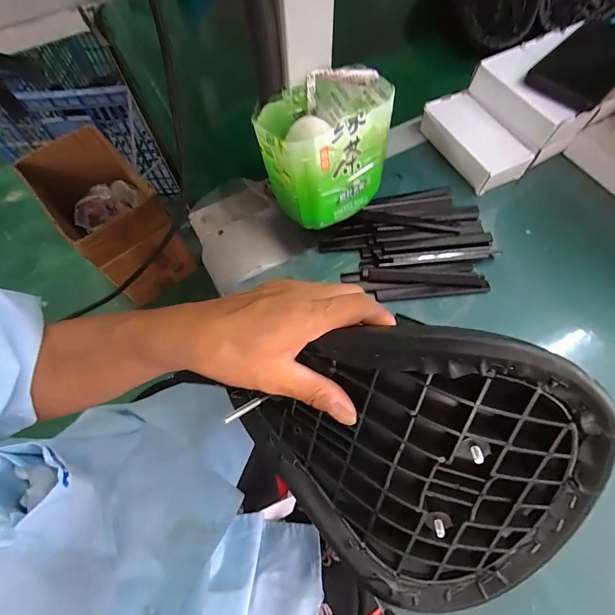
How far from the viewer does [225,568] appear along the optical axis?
0.35 metres

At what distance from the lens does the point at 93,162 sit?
1.08 meters

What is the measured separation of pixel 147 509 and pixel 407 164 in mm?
484

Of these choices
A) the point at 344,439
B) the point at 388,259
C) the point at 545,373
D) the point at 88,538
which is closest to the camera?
the point at 545,373

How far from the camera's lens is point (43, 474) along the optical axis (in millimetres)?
236

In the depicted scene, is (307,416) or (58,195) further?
(58,195)

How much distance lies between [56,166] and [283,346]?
128.5 cm

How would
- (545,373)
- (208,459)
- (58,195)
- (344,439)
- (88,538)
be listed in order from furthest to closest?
1. (58,195)
2. (208,459)
3. (88,538)
4. (344,439)
5. (545,373)

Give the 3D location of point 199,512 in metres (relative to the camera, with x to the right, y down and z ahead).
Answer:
(-0.114, 0.216, 0.353)

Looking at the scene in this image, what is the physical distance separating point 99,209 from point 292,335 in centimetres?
119.0

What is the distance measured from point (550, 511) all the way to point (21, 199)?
2.07 metres

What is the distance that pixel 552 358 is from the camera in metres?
0.15

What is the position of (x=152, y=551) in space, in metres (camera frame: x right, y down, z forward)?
(-0.144, 0.226, 0.311)

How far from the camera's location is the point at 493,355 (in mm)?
153

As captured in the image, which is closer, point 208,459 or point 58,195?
point 208,459

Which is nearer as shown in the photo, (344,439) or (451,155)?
(344,439)

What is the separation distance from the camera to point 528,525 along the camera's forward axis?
204 mm

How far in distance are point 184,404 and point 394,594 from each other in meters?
0.29

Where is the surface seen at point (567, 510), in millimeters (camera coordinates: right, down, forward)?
(149, 117, 193)

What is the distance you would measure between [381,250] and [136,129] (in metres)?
1.25

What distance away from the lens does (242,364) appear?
19.1 cm

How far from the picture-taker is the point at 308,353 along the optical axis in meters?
0.22

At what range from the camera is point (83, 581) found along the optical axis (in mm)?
221
